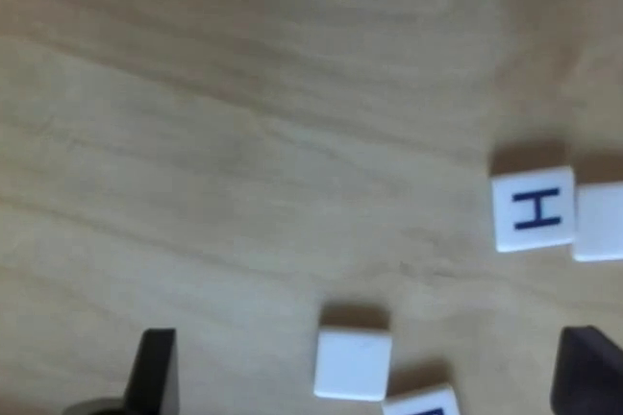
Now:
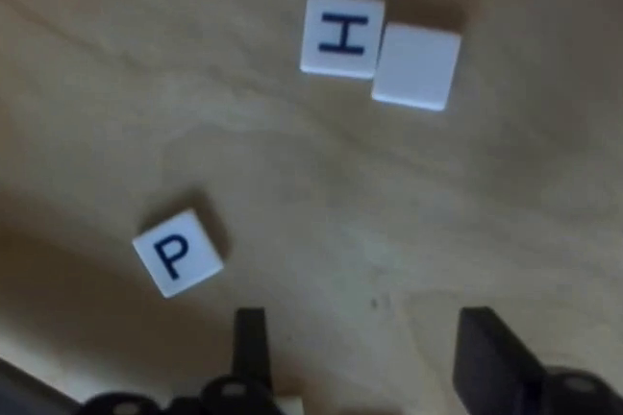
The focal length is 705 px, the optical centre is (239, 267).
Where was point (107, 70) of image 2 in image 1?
[296, 292]
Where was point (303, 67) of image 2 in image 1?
[500, 248]
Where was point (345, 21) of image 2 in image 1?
[536, 196]
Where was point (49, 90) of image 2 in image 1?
[241, 324]
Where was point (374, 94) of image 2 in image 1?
[576, 256]
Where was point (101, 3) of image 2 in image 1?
[278, 232]
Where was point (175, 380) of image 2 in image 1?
out of view
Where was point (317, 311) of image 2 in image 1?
out of view
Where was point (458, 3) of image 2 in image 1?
out of view
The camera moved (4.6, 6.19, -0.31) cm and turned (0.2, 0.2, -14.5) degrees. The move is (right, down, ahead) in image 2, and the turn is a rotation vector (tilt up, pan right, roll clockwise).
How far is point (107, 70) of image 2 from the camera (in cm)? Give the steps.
In image 1: (296, 292)
Lens distortion: small
With the camera's turn undone = (296, 292) rotated by (-0.2, -0.2, 14.5) degrees = (285, 308)
Disparity in y = 308 - 70 = 238 px
Pixels from centre = 308 - 267 = 41 px
Depth = (focal length × move down - pixels from centre × move ahead) / disparity = (705 × 6.19 - 41 × (-0.31)) / 238 = (4363.95 - (-12.71)) / 238 = 4376.66 / 238 = 18.4 cm
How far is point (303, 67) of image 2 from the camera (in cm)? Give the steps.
In image 1: (500, 248)
Lens distortion: small
With the camera's turn undone = (500, 248) rotated by (-0.2, -0.2, 14.5) degrees = (493, 316)
Disparity in y = 316 - 67 = 249 px
Pixels from centre = 316 - 267 = 49 px
Depth = (focal length × move down - pixels from centre × move ahead) / disparity = (705 × 6.19 - 49 × (-0.31)) / 249 = (4363.95 - (-15.19)) / 249 = 4379.14 / 249 = 17.6 cm
